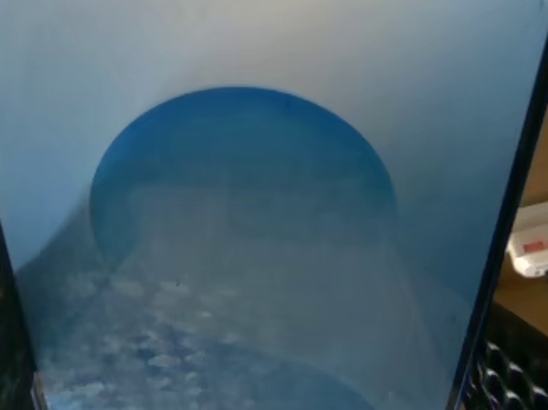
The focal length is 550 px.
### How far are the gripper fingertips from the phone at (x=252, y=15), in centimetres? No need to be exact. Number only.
6

